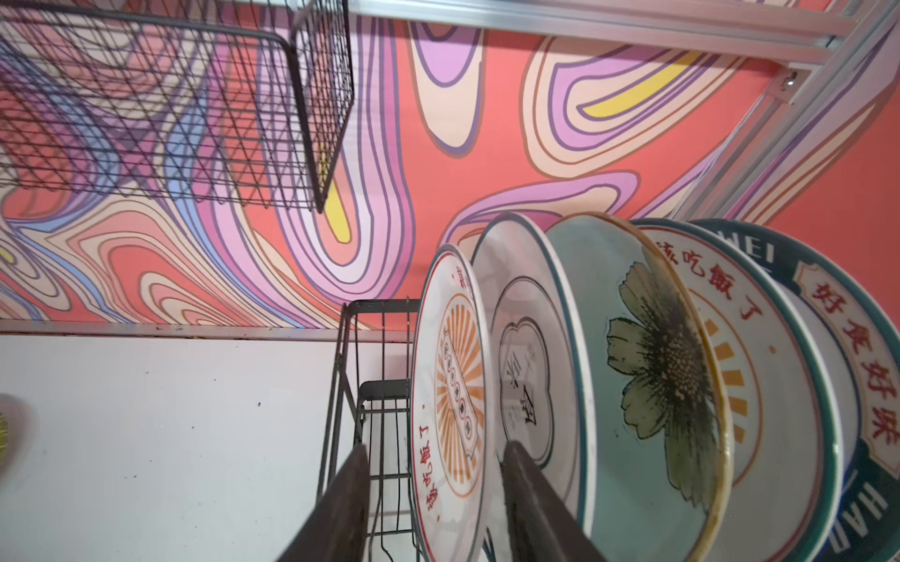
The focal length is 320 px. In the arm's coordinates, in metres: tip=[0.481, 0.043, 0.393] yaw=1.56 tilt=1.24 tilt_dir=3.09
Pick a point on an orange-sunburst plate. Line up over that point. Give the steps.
Orange-sunburst plate: pixel (453, 389)
Going straight down, the gripper lands at: (419, 539)
Offset right in the image ≈ 0.014 m
Offset up in the image ≈ 0.065 m
Image right, in the arm's axes = (cos(yaw), sin(yaw)) = (cos(1.56), sin(1.56)) = (0.011, 1.000)
Image up, in the arm's axes = (-sin(yaw), cos(yaw)) = (-1.000, 0.011)
Move = offset right · image right + offset up · image up = 0.014 · (0.011, 1.000) + 0.065 · (-1.000, 0.011) = (-0.065, 0.015) m
New position = tip + move = (0.481, 0.043) + (-0.065, 0.015) = (0.416, 0.058) m
Distance to move = √((-0.065)² + 0.015²) = 0.067 m
Lined up before moving (within 0.02 m)? 0.067 ≥ 0.02, so no
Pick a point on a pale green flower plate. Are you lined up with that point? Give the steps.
Pale green flower plate: pixel (633, 364)
Going straight down, the gripper lands at: (419, 539)
Offset right in the image ≈ 0.104 m
Offset up in the image ≈ 0.059 m
Image right, in the arm's axes = (cos(yaw), sin(yaw)) = (cos(1.56), sin(1.56)) = (0.011, 1.000)
Image up, in the arm's axes = (-sin(yaw), cos(yaw)) = (-1.000, 0.011)
Move = offset right · image right + offset up · image up = 0.104 · (0.011, 1.000) + 0.059 · (-1.000, 0.011) = (-0.058, 0.105) m
New position = tip + move = (0.481, 0.043) + (-0.058, 0.105) = (0.423, 0.148) m
Distance to move = √((-0.058)² + 0.105²) = 0.120 m
Lined up (within 0.02 m)? 0.120 ≥ 0.02, so no
